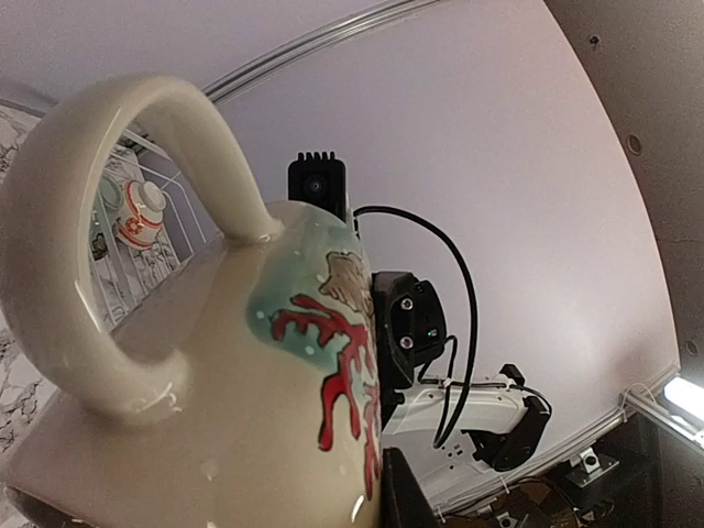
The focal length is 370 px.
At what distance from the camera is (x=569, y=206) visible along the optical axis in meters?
0.661

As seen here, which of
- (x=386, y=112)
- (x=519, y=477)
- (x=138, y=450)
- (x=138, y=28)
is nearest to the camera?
(x=138, y=450)

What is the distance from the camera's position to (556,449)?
2.332ft

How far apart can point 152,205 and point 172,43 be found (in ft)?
0.833

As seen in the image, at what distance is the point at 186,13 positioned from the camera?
0.397 meters

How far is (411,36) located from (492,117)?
228mm

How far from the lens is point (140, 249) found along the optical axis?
47.5cm

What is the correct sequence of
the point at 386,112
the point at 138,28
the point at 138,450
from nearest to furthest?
the point at 138,450, the point at 138,28, the point at 386,112

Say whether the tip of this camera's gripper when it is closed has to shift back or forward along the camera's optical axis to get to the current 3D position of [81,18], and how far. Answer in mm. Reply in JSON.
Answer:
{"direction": "forward", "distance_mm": 194}

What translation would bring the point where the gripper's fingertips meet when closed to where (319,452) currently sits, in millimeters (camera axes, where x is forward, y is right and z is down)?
(-31, -8, -20)

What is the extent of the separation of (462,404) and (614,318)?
55.9cm

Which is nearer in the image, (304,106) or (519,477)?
(304,106)

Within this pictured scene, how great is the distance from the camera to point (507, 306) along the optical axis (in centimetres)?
68.3

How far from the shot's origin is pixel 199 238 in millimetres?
674

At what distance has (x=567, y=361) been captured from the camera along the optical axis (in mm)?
692

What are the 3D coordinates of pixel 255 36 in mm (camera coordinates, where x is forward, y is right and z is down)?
(545, -180, -410)

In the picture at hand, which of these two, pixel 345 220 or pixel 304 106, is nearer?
pixel 345 220

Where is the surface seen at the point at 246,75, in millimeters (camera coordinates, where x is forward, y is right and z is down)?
(626, -215, -377)

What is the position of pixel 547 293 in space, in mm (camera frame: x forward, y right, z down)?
(679, 377, 44)

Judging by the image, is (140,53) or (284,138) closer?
(140,53)

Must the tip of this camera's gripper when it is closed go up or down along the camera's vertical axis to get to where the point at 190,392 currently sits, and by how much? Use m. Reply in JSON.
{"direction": "up", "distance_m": 0.031}

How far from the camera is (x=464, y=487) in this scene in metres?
0.708

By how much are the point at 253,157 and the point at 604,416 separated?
96.3cm

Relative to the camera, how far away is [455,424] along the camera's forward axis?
0.362 metres

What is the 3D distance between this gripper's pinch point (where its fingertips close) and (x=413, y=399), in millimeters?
257

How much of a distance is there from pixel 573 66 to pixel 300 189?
0.758 m

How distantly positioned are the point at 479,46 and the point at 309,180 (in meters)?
0.634
